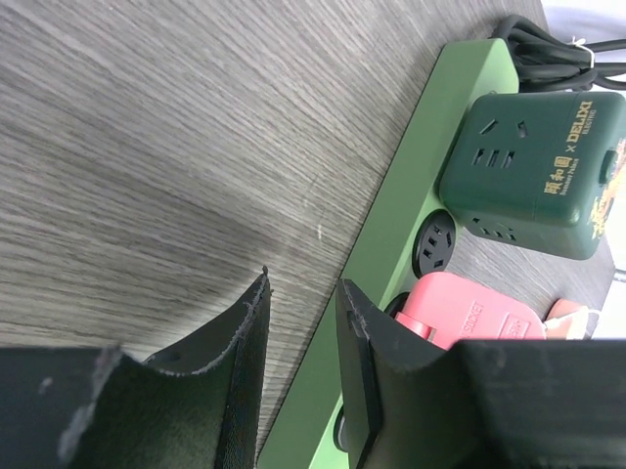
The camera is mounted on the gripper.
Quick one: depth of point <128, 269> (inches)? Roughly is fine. 5 inches
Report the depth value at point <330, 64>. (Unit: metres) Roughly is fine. 0.16 metres
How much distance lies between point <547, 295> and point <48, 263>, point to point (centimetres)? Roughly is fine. 51 centimetres
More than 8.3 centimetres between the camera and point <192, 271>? Yes
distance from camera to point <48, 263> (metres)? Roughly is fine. 0.11 metres
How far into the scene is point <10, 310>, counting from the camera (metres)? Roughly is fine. 0.10 metres
